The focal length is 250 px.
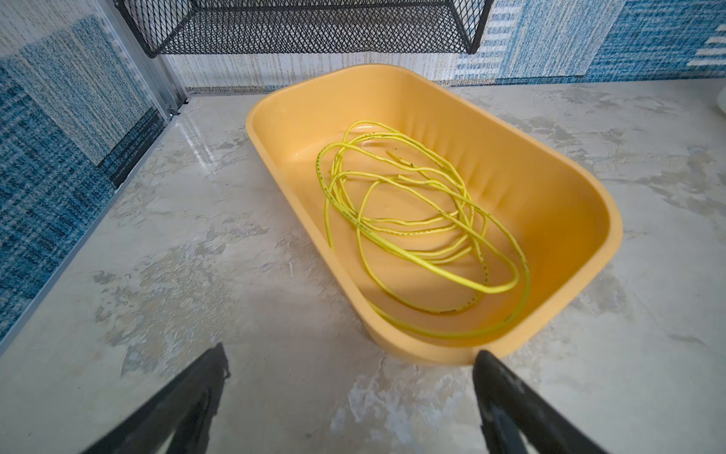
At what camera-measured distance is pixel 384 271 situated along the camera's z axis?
0.189 metres

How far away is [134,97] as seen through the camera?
0.358 metres

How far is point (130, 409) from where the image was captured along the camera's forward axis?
147 millimetres

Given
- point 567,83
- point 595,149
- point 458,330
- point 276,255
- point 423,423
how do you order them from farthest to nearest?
point 567,83 > point 595,149 > point 276,255 > point 458,330 > point 423,423

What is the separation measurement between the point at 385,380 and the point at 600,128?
352mm

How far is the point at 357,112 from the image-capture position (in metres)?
0.275

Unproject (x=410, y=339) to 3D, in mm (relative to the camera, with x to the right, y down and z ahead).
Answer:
(25, 45, 101)

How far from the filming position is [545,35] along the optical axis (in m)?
0.351

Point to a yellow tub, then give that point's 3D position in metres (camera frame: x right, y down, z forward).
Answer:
(550, 188), at (0.135, -0.019, 0.169)

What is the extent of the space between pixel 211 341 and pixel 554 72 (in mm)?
539

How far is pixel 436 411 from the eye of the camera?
14.1 cm

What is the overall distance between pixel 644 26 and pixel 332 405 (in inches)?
22.35

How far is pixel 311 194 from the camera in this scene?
23.9cm

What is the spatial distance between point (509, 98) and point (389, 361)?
1.138 ft

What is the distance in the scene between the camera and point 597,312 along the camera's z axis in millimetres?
169

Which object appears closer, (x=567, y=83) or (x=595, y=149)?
(x=595, y=149)

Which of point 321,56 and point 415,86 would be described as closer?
point 415,86

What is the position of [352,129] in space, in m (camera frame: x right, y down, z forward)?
(0.004, -0.094, 0.283)
